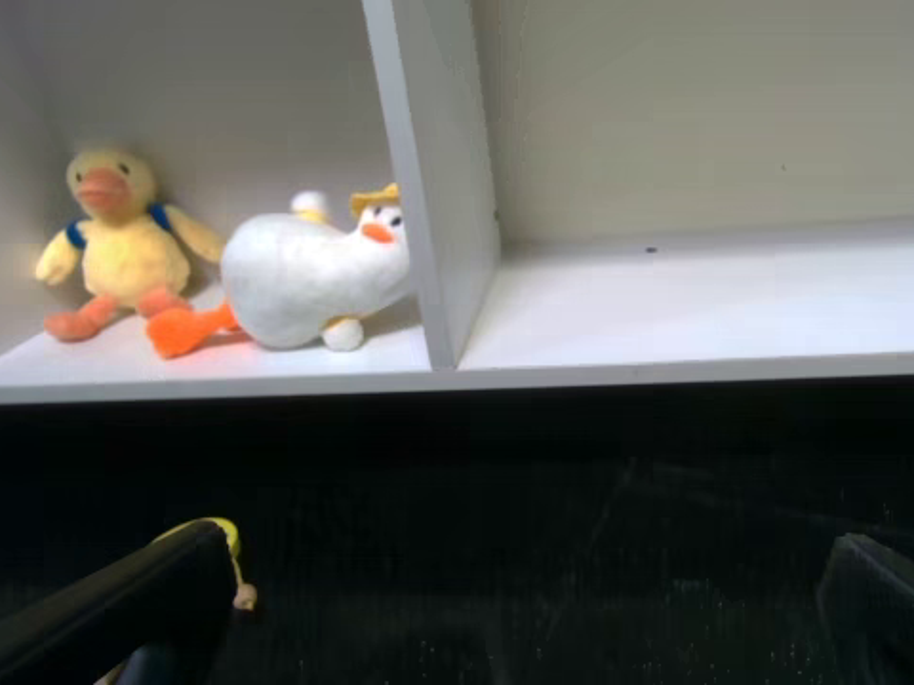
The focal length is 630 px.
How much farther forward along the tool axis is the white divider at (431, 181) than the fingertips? Roughly 23.2 centimetres ahead of the tips.
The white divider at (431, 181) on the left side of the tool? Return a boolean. true
